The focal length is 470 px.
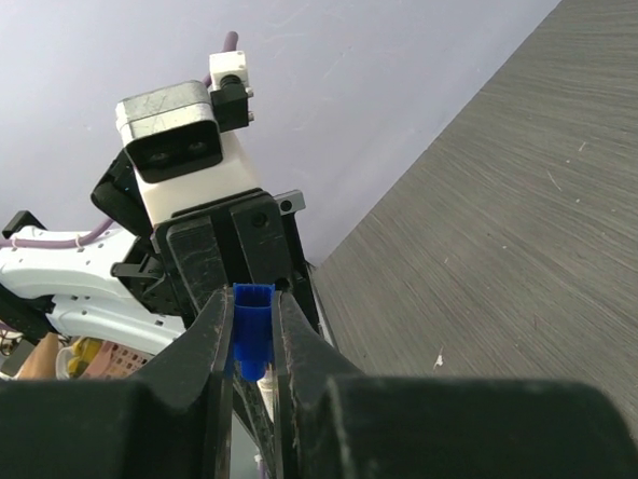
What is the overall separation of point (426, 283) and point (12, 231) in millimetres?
439

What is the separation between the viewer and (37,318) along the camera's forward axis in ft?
1.548

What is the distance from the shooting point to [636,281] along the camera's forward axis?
36.0 cm

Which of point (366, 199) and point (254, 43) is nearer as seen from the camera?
point (254, 43)

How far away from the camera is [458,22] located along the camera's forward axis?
0.692 m

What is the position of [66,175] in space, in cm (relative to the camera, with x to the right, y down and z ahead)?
(-37.9, -9.7, 65.9)

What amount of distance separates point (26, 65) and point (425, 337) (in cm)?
61.7

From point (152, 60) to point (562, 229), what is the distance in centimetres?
53.8

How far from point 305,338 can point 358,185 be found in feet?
2.214

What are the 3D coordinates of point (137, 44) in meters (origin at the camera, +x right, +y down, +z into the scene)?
(-0.249, -0.267, 0.614)

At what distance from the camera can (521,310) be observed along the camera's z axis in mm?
418

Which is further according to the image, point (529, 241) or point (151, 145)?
point (529, 241)

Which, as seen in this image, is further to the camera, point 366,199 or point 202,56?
point 366,199

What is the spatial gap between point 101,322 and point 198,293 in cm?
31.5

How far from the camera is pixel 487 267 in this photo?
18.73 inches

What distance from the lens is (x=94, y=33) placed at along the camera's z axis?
59.6 centimetres

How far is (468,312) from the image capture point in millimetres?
461

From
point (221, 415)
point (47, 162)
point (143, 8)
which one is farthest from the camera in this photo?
point (47, 162)

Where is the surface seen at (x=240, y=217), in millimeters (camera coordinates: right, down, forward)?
(-36, -10, 212)

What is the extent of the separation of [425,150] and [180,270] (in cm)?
56.0

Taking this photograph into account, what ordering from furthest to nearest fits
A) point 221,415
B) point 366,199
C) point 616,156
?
point 366,199 → point 616,156 → point 221,415

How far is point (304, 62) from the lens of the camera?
67.1 cm

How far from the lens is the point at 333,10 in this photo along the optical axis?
65.1cm
